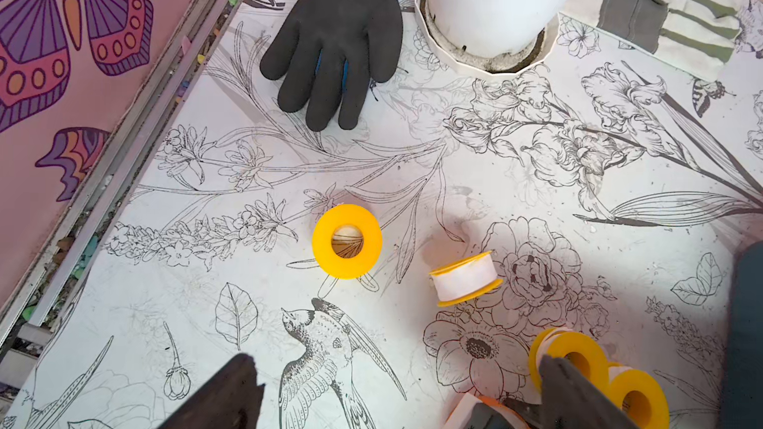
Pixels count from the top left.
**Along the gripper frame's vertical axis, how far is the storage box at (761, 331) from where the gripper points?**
You'd move 16.0 centimeters down.

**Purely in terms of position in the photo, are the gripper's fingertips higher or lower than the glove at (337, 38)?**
The gripper's fingertips are lower in the photo.

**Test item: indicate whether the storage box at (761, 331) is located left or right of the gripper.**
Right for the storage box at (761, 331).

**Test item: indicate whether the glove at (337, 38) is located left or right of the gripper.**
Left for the glove at (337, 38).

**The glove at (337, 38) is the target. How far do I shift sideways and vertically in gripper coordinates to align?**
The gripper should go 6.2 centimeters left and 5.6 centimeters up.

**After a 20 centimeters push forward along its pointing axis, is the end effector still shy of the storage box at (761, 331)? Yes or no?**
No.

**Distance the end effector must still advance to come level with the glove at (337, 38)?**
Looks like 29.1 centimeters.

